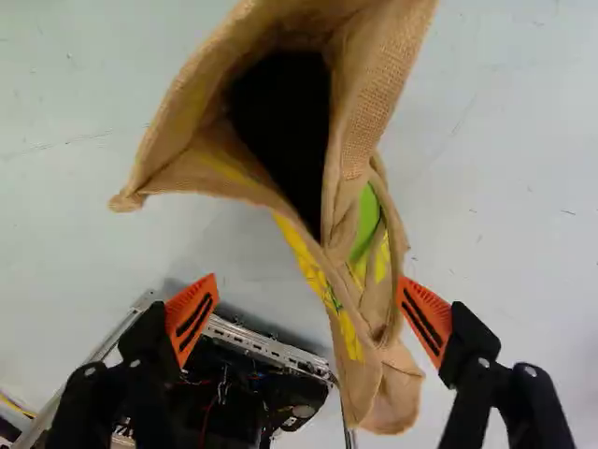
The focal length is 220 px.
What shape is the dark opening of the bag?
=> Roughly a long, pointed oval
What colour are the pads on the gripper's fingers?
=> The pads are orange with black stripes.
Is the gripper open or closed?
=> The gripper is open, with a wide gap between its fingers.
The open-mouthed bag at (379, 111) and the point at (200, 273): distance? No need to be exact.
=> around 54 cm
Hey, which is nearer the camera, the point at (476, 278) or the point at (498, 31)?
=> the point at (498, 31)
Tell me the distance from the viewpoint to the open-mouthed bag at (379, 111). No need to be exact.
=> around 13 cm
